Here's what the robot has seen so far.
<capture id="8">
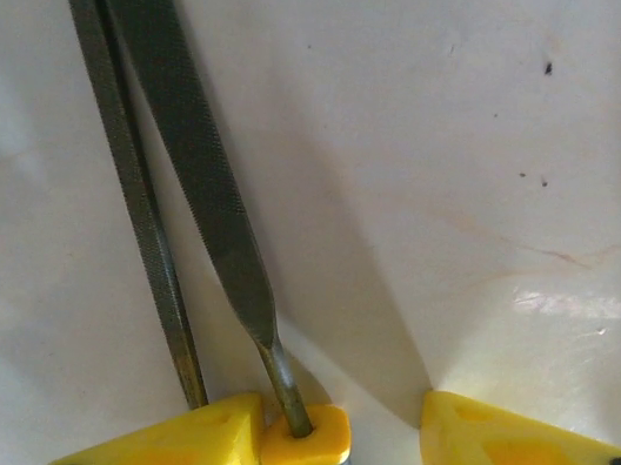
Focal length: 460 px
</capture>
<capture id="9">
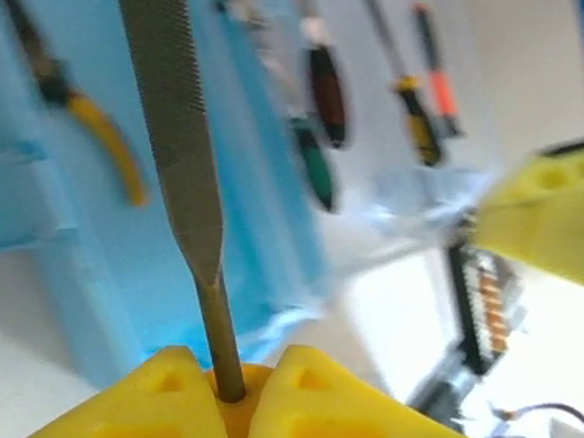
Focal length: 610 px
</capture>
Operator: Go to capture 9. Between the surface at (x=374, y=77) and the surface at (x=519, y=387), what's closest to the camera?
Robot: surface at (x=374, y=77)
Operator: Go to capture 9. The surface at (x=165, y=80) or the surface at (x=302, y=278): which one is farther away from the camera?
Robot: surface at (x=302, y=278)
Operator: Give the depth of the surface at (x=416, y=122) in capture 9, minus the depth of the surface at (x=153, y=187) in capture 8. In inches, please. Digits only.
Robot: 12.6
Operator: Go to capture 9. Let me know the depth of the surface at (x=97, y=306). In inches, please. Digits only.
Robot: 10.7
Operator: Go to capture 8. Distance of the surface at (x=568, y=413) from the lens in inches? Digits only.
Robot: 3.4
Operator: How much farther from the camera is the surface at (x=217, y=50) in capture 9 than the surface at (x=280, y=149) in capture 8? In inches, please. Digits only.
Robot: 9.8
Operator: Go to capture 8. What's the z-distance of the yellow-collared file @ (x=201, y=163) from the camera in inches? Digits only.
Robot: 2.6
